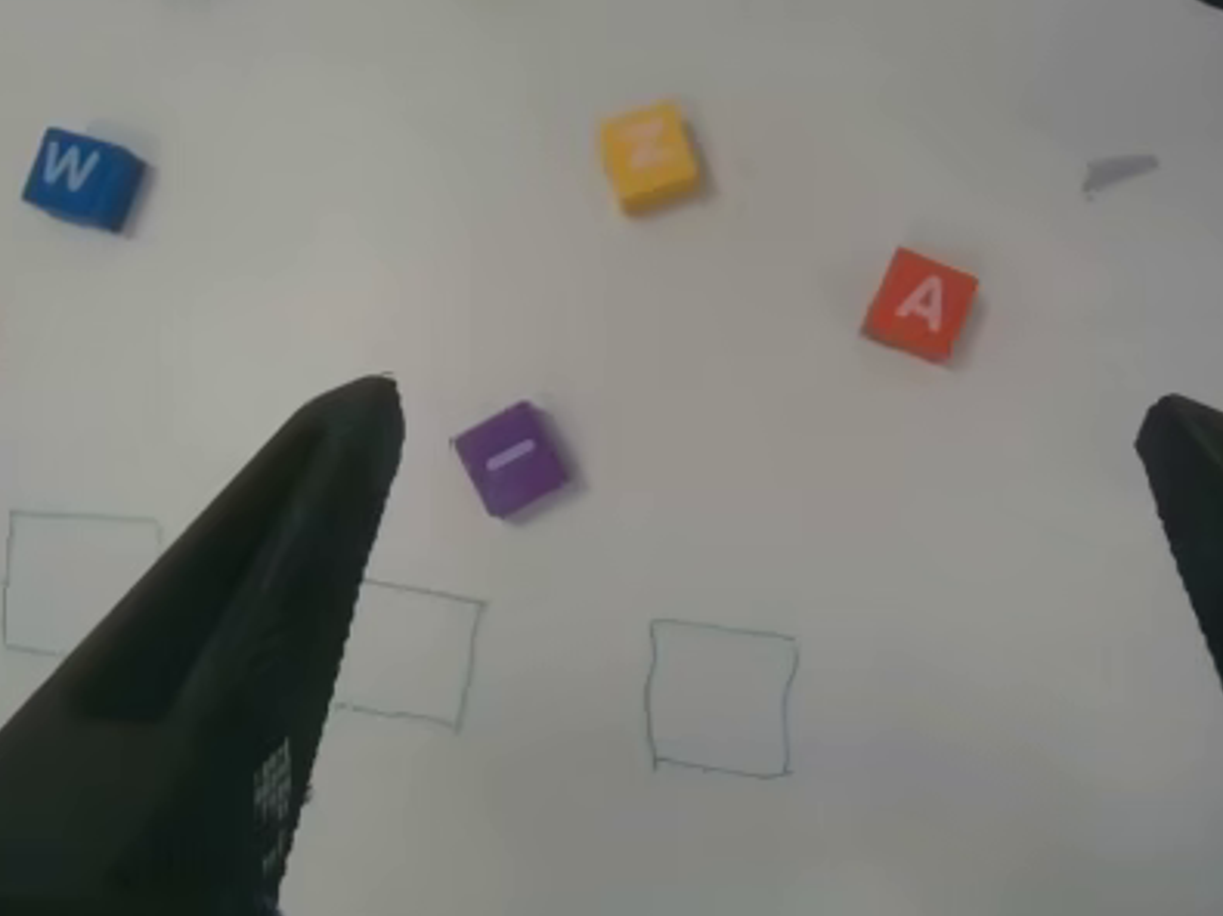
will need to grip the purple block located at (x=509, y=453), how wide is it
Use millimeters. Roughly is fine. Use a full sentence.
The real-world width of the purple block located at (x=509, y=453) is close to 30 mm.
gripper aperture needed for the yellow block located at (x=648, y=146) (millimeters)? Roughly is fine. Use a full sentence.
The physical width of the yellow block located at (x=648, y=146) comes out to 30 mm.
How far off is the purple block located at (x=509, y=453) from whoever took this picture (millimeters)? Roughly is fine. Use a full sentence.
From the viewpoint of this photo, the purple block located at (x=509, y=453) is 340 mm away.
